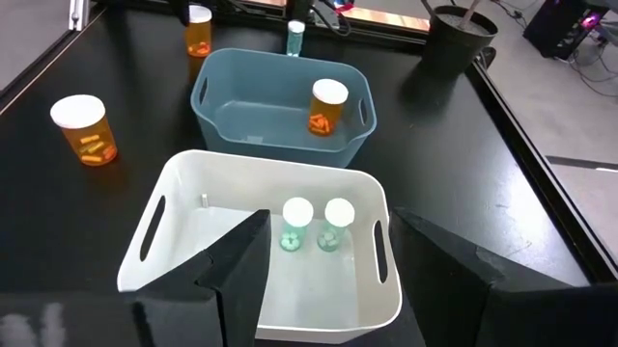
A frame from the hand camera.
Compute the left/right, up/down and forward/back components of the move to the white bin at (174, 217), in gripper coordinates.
left 13.3 centimeters; down 8.6 centimeters; forward 15.8 centimeters

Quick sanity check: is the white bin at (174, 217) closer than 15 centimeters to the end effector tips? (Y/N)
N

